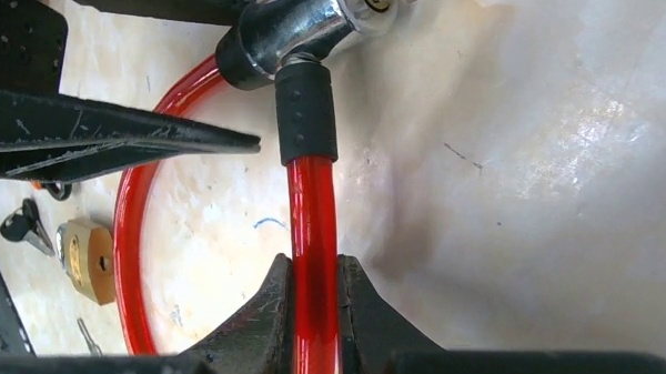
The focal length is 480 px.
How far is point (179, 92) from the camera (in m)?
0.189
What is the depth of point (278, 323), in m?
0.091
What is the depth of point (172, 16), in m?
0.165
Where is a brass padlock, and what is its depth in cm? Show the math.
Position in the image: (83, 239)
Endpoints: (83, 218), (86, 295)
Apparent size = √((86 − 83)² + (295 − 218)²) = 77 px
True size ≈ 4.7 cm
Depth = focal length × true size ÷ apparent size = 480 × 4.7 ÷ 77 = 29.3 cm
